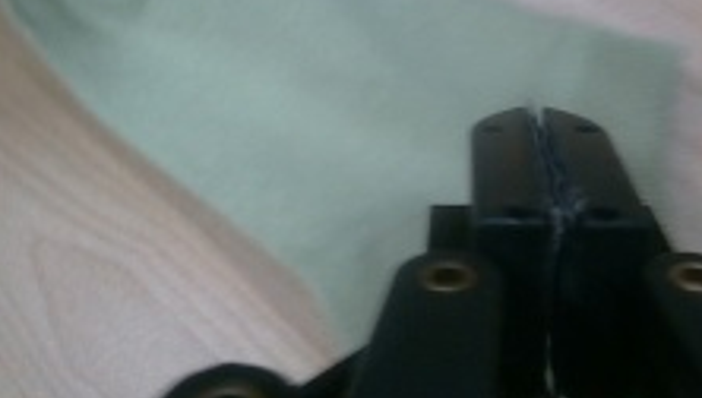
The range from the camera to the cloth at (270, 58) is 17.2 cm.
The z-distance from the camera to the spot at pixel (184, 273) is 16.6 cm.
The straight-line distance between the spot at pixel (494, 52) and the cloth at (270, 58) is 5.5 cm.
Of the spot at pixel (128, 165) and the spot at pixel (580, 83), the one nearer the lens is the spot at pixel (580, 83).
